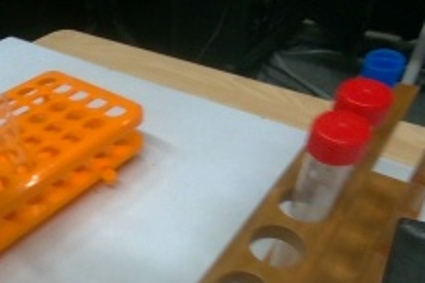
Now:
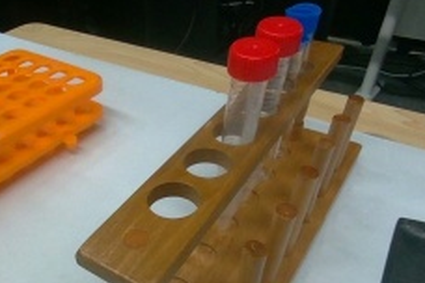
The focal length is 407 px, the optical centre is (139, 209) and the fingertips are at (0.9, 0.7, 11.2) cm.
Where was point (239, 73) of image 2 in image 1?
[322, 154]
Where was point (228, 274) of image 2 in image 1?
out of view
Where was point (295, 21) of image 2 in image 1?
[383, 85]
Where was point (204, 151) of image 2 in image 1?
[271, 227]
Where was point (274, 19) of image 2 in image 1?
[358, 82]
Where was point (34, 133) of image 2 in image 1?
[73, 169]
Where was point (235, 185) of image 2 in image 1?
[310, 275]
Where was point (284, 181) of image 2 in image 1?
[344, 234]
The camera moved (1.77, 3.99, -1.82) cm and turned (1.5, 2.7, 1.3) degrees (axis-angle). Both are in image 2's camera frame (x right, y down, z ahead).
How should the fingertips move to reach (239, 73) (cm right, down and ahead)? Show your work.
Match in image 1: (322, 154)
Lens distortion: small
Without the rotation = (322, 154) rotated by (-1.5, -2.7, -1.3) degrees = (298, 162)
Parallax in y = 162 - 73 = 89 px
Pixels from centre = 162 - 209 = -47 px
Depth = (focal length · move down - pixels from centre · move ahead) / parallax = (407 · 3.99 - (-47) · (-1.82)) / 89 = (1623.93 - 85.54) / 89 = 1538.39 / 89 = 17.3 cm
Right of the camera = (x - centre x) · depth / focal length = (239 - 139) · 17.3 / 407 = 4.3 cm
Down from the camera = (y - centre y) · depth / focal length = (73 - 209) · 17.3 / 407 = -5.8 cm
Offset = (right, down, depth) - fingertips = (4.3, -5.8, 17.3) - (0.9, 0.7, 11.2) = (3.4, -6.5, 6.1) cm
Between the fingers? no
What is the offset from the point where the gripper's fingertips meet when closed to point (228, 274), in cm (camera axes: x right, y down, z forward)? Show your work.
Match in image 1: out of view, so can't triangulate
Estimated depth ≈ 22.8 cm
Right of the camera = (x - centre x) · depth / focal length = (228 - 139) · 22.8 / 407 = 5.0 cm
Down from the camera = (y - centre y) · depth / focal length = (274 - 209) · 22.8 / 407 = 3.6 cm
Offset = (right, down, depth) - fingertips = (5.0, 3.6, 22.8) - (0.9, 0.7, 11.2) = (4.1, 2.9, 11.6) cm
Between the fingers? no
